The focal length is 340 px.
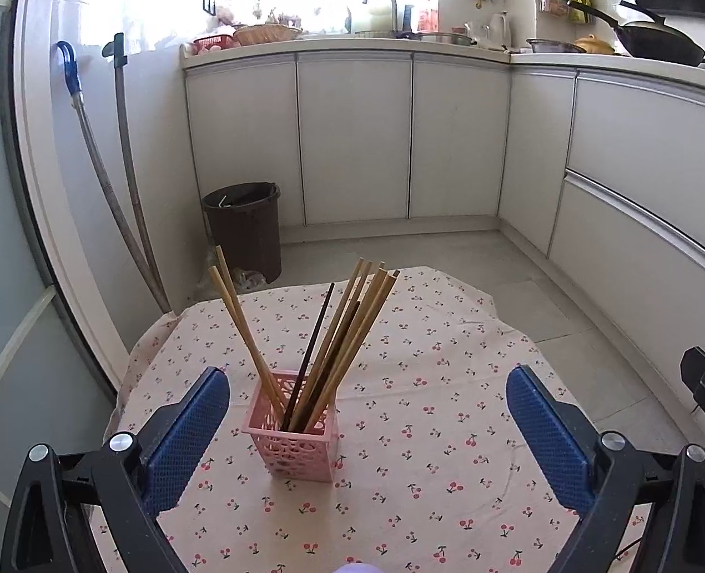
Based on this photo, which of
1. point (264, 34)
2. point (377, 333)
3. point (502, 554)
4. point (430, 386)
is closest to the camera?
point (502, 554)

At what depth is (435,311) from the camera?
21.55 inches

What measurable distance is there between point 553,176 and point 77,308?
1.25m

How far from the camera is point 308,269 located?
1204 millimetres

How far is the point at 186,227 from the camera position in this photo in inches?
41.23

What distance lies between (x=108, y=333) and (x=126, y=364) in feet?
0.22

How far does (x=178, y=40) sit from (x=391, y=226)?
1.09m

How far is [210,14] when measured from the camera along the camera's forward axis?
106.3 centimetres

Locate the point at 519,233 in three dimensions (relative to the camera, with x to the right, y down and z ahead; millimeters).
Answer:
(651, -205, 1213)

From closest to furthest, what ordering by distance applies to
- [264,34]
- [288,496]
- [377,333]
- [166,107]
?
1. [288,496]
2. [377,333]
3. [166,107]
4. [264,34]

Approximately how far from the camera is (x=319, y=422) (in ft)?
1.06

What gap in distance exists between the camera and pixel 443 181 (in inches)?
49.65

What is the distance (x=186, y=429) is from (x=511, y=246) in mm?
1425

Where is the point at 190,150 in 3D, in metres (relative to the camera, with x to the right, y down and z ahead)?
(-0.587, -0.480, 1.064)

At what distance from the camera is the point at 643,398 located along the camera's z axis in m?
0.61

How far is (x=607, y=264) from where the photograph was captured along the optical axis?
2.479ft

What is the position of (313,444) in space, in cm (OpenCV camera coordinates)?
(-3.5, 13.6, 27.2)

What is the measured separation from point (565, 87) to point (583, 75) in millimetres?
91

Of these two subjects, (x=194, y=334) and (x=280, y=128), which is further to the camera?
(x=280, y=128)

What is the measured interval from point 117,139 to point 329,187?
779 mm

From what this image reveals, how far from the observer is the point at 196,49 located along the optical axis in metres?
0.94

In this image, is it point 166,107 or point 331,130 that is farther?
point 331,130
